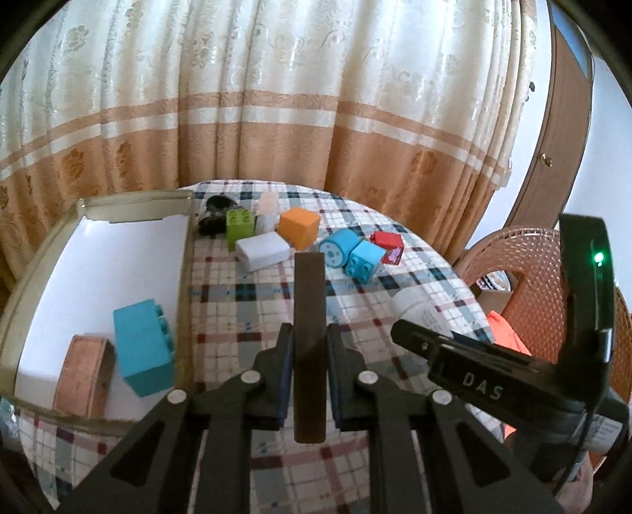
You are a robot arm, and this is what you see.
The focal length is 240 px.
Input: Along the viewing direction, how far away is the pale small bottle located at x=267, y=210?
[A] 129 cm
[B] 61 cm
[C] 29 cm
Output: C
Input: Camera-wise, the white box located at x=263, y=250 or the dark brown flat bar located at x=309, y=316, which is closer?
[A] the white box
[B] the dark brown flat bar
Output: B
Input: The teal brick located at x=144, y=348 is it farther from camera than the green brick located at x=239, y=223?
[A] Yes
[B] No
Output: B
